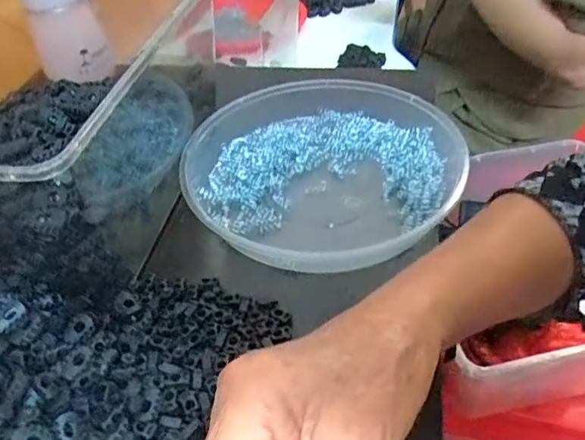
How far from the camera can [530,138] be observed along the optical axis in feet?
2.89

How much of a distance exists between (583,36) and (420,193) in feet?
1.29

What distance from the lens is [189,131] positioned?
0.47 meters

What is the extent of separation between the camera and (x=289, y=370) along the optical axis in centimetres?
17.4

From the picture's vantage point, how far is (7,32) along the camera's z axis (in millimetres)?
610

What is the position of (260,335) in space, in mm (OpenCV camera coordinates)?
(-21, 77, 342)

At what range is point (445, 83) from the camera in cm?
85.5

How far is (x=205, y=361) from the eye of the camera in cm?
32.9

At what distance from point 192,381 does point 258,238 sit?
5.23 inches

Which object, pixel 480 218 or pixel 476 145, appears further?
pixel 476 145

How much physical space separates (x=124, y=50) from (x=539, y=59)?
27.81 inches

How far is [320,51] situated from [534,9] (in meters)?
0.48

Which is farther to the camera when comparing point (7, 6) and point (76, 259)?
point (7, 6)

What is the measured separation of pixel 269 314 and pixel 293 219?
0.10m

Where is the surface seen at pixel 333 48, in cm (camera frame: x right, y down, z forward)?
(8.1, -34.2, 102.6)

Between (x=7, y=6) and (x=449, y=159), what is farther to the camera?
(x=7, y=6)

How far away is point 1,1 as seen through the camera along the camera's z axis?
1.959 ft

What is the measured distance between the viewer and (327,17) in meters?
0.97

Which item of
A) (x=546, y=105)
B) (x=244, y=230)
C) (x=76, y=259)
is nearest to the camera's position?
(x=76, y=259)

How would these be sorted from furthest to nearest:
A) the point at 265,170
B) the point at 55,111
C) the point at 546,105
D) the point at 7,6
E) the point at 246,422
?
the point at 546,105
the point at 7,6
the point at 265,170
the point at 55,111
the point at 246,422

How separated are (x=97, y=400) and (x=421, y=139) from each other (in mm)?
336

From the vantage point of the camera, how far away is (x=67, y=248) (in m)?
0.33

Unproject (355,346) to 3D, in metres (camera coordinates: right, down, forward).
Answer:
(0.023, 0.046, 0.186)
